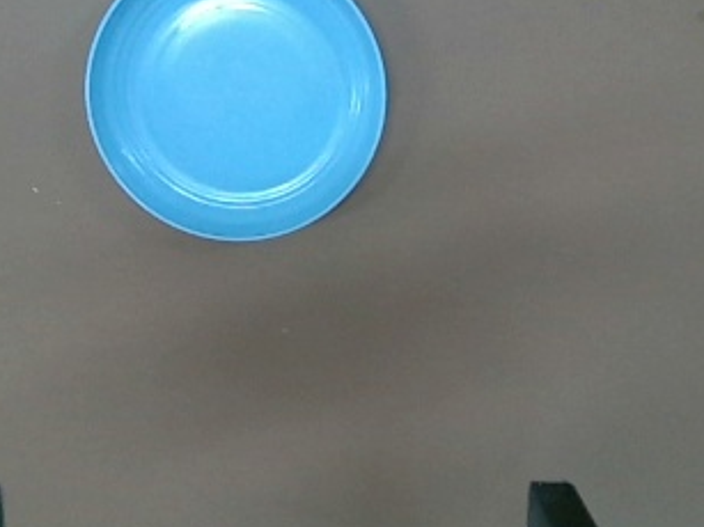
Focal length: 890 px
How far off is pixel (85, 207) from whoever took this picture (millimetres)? about 617 millimetres
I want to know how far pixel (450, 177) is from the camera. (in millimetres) about 625 millimetres
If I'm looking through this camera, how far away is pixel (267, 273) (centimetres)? about 64.0 centimetres
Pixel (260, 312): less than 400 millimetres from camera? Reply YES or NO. NO
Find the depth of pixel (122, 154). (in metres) about 0.591 metres
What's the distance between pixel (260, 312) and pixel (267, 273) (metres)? about 0.030 metres
